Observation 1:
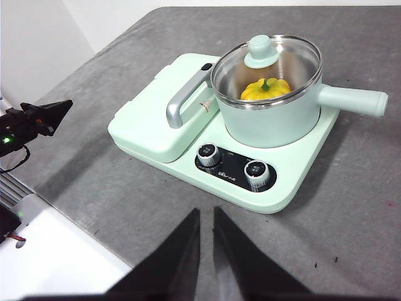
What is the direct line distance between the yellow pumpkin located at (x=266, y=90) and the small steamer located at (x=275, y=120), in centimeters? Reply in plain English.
Straight-line distance, the yellow pumpkin located at (x=266, y=90) to the small steamer located at (x=275, y=120): 7 cm.
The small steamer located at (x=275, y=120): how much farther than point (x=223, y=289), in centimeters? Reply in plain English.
The small steamer located at (x=275, y=120) is farther from the camera than point (x=223, y=289) by 29 cm.
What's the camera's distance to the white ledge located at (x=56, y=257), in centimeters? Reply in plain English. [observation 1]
Looking through the camera, the white ledge located at (x=56, y=257) is about 47 cm away.
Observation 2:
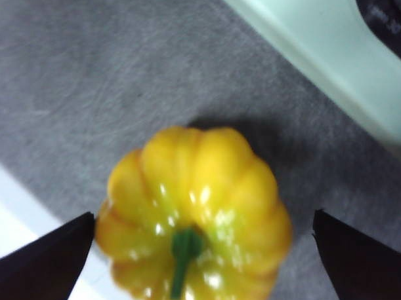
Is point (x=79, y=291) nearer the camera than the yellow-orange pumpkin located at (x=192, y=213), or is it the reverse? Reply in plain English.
Of point (x=79, y=291) and the yellow-orange pumpkin located at (x=192, y=213), nearest the camera position is the yellow-orange pumpkin located at (x=192, y=213).
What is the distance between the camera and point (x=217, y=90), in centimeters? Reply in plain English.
The camera's distance to point (x=217, y=90) comes out to 15 cm.
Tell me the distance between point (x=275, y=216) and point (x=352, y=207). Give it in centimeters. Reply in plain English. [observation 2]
The straight-line distance between point (x=275, y=216) and point (x=352, y=207) is 6 cm.
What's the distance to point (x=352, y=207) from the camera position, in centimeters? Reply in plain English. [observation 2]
By my estimate, point (x=352, y=207) is 15 cm from the camera.
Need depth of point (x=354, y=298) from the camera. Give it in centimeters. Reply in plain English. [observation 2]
The estimated depth of point (x=354, y=298) from the camera is 9 cm.
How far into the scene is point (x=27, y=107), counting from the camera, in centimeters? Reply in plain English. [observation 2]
Point (x=27, y=107) lies at roughly 17 cm from the camera.
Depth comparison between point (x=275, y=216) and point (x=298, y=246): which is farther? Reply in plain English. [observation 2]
Of the pair point (x=275, y=216) and point (x=298, y=246), the one farther out is point (x=298, y=246).
